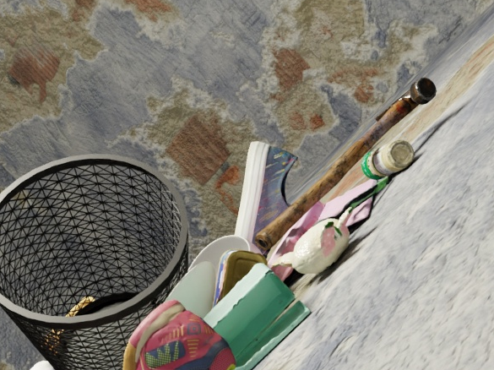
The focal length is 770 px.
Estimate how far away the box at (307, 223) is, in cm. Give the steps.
Edges: (269, 265), (377, 181)
Actual size across the line of sight ≈ 18.4 cm
Size in the image = sqrt((377 - 269)^2 + (265 - 181)^2) = 137 px
Depth = focal length * actual size / size in the image = 770 * 18.4 / 137 = 103.4 cm
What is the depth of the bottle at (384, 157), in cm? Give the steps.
Edges: (362, 170), (414, 149)
Actual size across the line of sight ≈ 7.5 cm
Size in the image = sqrt((414 - 362)^2 + (170 - 149)^2) = 56 px
Depth = focal length * actual size / size in the image = 770 * 7.5 / 56 = 103.1 cm
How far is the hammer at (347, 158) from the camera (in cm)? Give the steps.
Edges: (257, 247), (432, 82)
Actual size across the line of sight ≈ 31.7 cm
Size in the image = sqrt((432 - 257)^2 + (247 - 82)^2) = 241 px
Depth = focal length * actual size / size in the image = 770 * 31.7 / 241 = 101.3 cm
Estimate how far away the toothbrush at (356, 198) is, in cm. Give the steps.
Edges: (318, 218), (389, 180)
Actual size across the line of sight ≈ 9.8 cm
Size in the image = sqrt((389 - 318)^2 + (218 - 180)^2) = 81 px
Depth = focal length * actual size / size in the image = 770 * 9.8 / 81 = 93.2 cm
